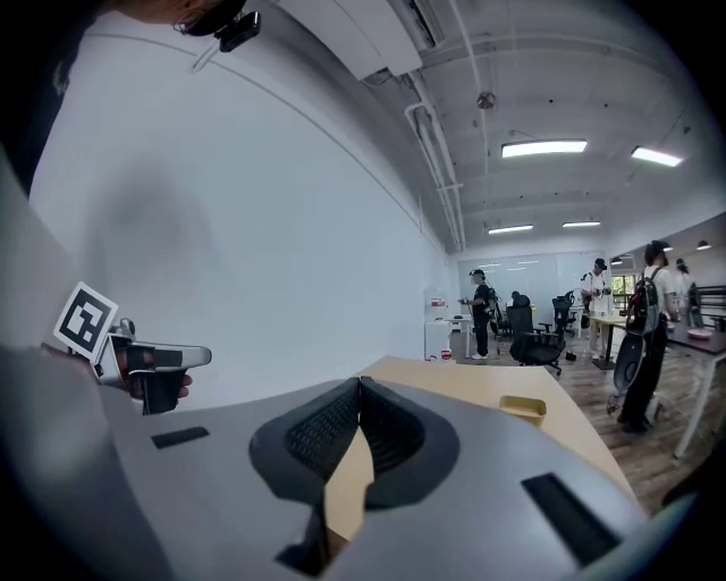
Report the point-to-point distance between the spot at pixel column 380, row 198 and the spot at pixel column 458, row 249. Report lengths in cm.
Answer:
394.1 cm.
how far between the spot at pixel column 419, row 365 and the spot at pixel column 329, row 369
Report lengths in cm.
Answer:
54.0 cm.
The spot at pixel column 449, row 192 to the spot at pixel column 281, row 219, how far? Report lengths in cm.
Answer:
286.0 cm.
